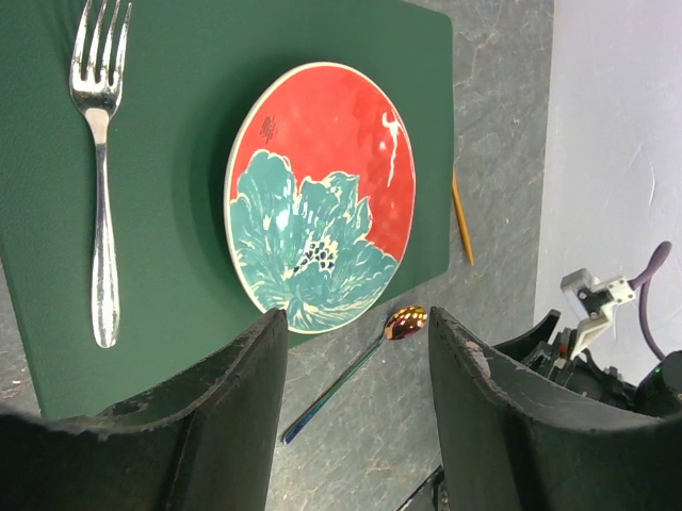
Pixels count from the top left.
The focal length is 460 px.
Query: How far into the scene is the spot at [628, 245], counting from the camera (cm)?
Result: 76.1 cm
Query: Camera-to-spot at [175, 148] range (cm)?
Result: 30.0 cm
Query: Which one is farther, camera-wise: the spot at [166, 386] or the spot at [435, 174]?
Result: The spot at [435, 174]
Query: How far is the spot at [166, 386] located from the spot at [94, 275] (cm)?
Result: 21.9 cm
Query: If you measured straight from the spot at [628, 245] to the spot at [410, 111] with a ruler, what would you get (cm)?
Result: 52.3 cm
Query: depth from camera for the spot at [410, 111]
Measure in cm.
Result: 47.6 cm
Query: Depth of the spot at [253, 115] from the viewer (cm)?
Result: 30.5 cm
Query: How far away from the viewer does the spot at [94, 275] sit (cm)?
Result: 27.4 cm
